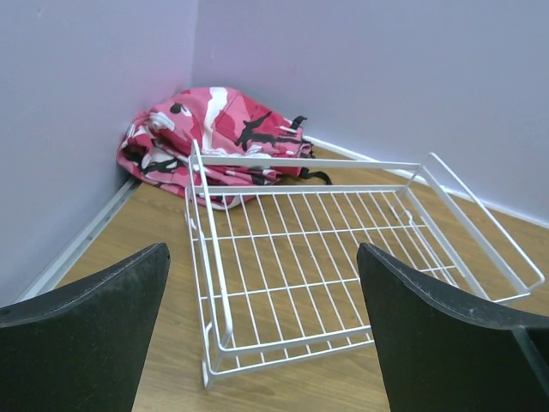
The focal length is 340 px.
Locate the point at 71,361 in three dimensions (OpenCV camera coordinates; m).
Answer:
(-0.050, 0.037, 0.081)

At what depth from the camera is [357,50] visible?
2.076 feet

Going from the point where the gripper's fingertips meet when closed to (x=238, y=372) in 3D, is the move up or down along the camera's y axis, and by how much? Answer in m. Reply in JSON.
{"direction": "down", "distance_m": 0.159}

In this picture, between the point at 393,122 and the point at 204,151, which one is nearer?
the point at 204,151

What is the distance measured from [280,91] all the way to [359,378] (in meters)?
0.563

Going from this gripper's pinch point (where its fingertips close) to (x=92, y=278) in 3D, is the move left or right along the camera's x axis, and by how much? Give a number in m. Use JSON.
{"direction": "left", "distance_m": 0.050}

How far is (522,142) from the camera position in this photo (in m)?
0.682

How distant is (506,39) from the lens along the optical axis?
1.878 ft

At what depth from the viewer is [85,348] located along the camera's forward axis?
8.6 centimetres

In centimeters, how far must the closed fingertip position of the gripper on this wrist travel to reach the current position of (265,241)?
36.3

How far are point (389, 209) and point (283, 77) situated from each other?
1.132 feet

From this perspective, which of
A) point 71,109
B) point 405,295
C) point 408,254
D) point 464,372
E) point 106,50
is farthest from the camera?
point 408,254

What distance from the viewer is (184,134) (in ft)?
1.853

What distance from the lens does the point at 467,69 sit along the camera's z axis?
61.5 cm

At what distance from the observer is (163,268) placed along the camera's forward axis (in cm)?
14.5

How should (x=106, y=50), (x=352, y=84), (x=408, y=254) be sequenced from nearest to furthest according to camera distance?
(x=106, y=50), (x=408, y=254), (x=352, y=84)

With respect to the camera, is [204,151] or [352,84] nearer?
[204,151]

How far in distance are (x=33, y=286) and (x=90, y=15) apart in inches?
12.45

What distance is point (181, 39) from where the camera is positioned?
24.15 inches

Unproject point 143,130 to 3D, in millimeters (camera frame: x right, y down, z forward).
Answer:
(-211, -127, 530)

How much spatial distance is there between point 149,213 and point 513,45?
2.193ft

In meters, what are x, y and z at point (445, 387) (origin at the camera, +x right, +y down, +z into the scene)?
(0.037, 0.039, 0.074)

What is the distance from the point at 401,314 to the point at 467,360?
0.034 m

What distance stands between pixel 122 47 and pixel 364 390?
52.8 centimetres

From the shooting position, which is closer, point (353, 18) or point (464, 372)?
point (464, 372)

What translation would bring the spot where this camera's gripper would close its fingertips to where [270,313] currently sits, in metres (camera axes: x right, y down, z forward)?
(-0.001, 0.113, 0.279)

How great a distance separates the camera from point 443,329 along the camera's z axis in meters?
0.075
